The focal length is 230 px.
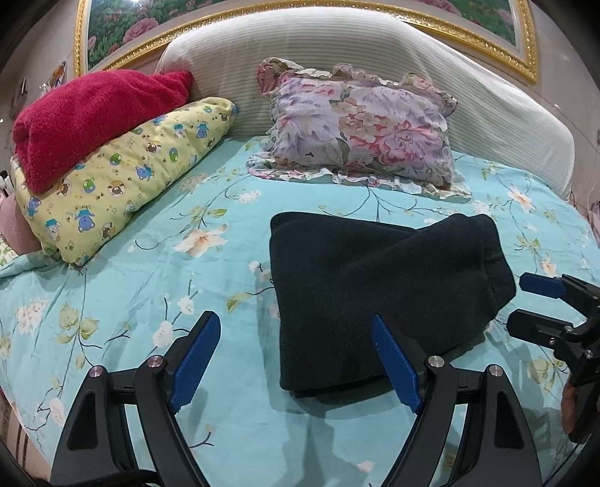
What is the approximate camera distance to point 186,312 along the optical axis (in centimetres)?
20.4

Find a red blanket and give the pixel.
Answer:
[90,116]

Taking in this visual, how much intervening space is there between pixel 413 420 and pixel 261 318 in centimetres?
16.4

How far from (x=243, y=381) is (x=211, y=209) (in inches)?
10.28

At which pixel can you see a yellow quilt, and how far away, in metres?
[124, 175], 0.292 metres

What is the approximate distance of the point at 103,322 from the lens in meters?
0.180

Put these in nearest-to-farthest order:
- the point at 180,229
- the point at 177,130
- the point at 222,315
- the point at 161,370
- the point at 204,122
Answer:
the point at 161,370 < the point at 222,315 < the point at 180,229 < the point at 177,130 < the point at 204,122

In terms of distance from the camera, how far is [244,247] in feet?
0.912

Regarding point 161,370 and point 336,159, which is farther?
point 336,159

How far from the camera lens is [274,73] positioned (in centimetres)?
40.2

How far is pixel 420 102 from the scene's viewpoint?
35.0 centimetres

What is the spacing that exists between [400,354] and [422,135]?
1.446 ft

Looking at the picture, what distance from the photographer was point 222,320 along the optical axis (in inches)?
8.03

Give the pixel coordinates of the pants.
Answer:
(379,296)

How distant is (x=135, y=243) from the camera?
28.0cm

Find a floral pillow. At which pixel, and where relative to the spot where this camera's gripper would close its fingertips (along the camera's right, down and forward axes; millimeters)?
(360, 127), offset (121, -266, 240)

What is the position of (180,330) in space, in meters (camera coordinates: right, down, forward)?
(-0.106, 0.072, 0.187)

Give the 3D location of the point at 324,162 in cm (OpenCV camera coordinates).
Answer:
(5.5, -17.0, 41.0)

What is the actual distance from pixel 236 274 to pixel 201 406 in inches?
5.66

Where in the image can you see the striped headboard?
(488, 101)

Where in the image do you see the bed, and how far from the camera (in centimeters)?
[224,284], 23.6 centimeters

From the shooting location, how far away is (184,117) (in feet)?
1.227

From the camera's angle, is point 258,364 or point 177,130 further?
point 177,130
